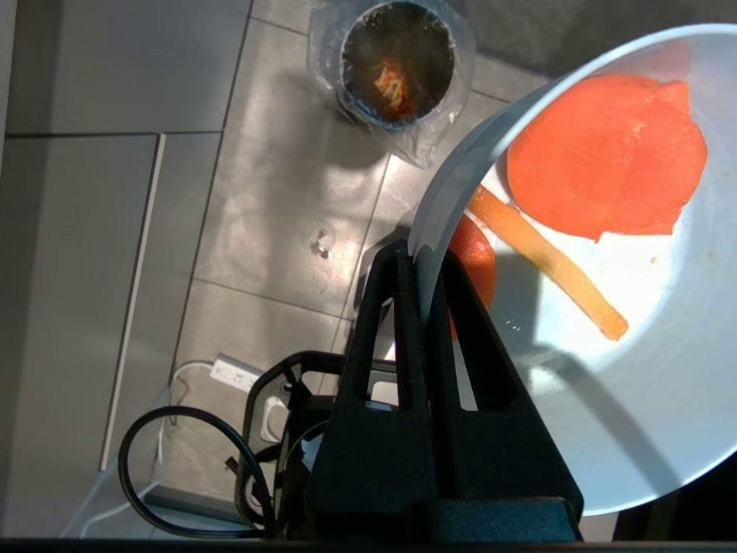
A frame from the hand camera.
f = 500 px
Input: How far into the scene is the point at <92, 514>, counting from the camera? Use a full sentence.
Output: The point at <92, 514> lies at roughly 0.830 m from the camera.
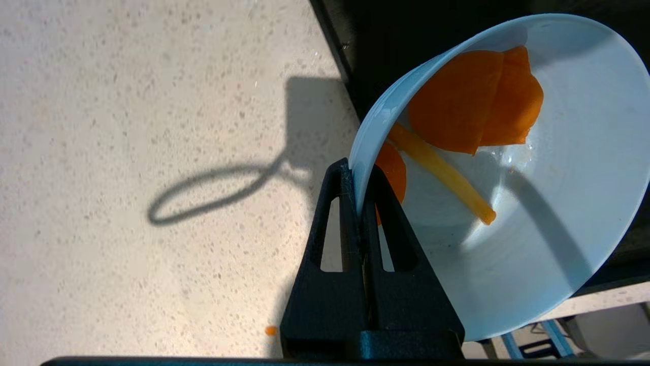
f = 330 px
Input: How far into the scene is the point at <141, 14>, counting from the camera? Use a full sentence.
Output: The point at <141, 14> lies at roughly 0.210 m from the camera.
